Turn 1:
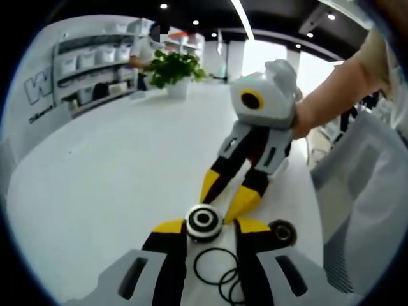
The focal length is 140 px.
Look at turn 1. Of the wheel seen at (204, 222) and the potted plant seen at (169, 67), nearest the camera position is the wheel.
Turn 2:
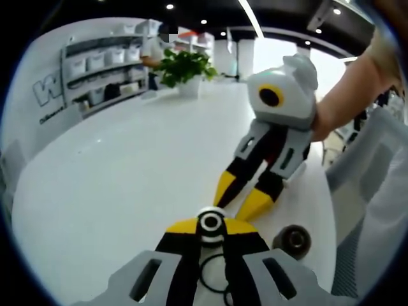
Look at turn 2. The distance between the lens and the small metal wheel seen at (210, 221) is 12.1 centimetres.
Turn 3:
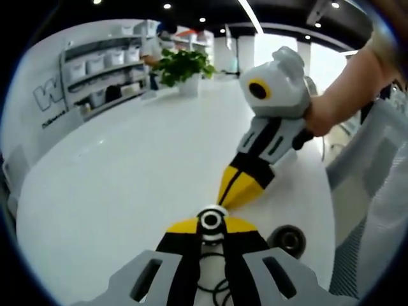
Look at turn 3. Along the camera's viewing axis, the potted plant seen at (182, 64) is 57.3 centimetres out.
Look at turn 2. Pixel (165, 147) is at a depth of 27.4 centimetres.
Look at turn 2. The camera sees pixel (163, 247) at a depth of 6.5 centimetres.
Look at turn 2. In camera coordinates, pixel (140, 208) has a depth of 15.3 centimetres.
